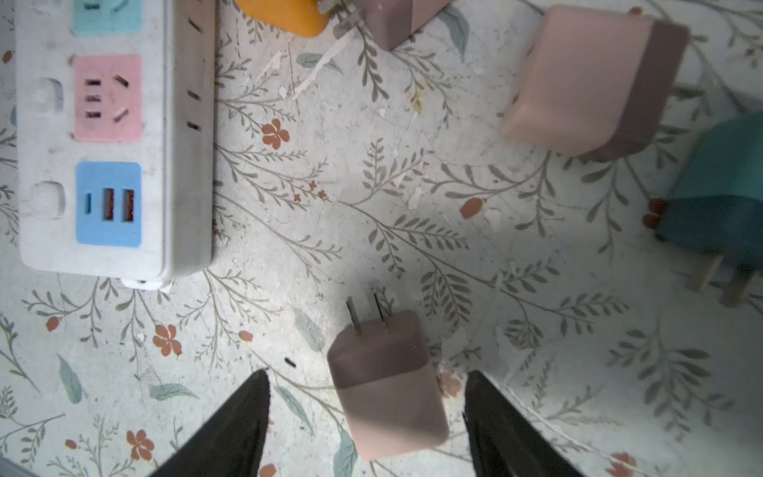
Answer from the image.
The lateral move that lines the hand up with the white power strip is 3.3 inches left.
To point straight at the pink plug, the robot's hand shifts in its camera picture down.
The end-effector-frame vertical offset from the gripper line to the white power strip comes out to 2.4 inches up.
